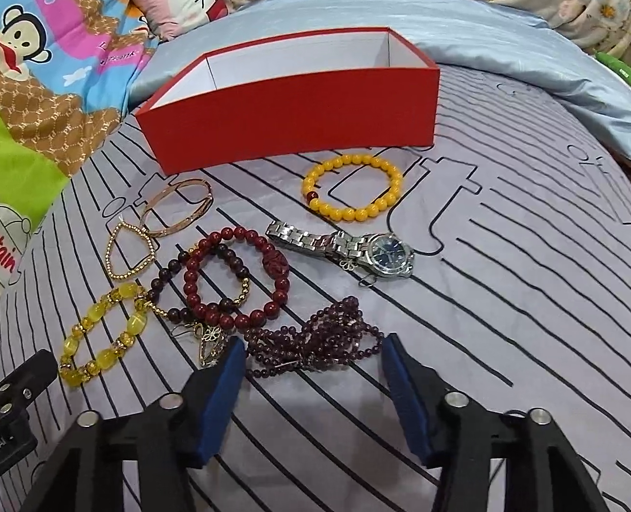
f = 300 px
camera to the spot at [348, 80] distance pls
Estimated at 171 mm.
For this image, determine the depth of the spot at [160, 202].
It's about 216 mm away.
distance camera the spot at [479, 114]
Its depth is about 238 mm.
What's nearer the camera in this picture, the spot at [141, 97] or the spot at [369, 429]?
I'd say the spot at [369, 429].
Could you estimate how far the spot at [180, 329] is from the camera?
Depth: 148 mm.
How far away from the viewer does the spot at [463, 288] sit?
Maybe 140 mm.
